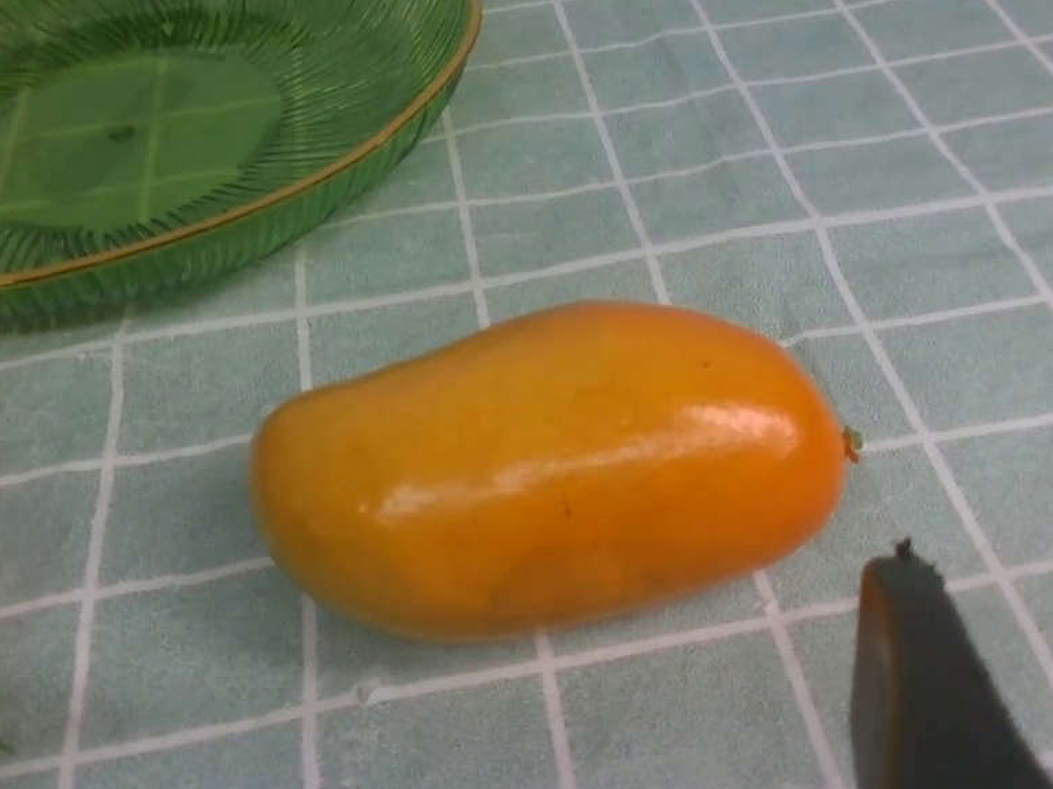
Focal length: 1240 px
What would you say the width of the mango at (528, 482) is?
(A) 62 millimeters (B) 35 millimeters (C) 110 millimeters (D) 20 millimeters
A
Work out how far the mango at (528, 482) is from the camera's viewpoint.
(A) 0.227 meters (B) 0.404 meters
A
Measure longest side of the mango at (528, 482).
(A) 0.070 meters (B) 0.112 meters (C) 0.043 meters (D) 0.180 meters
B
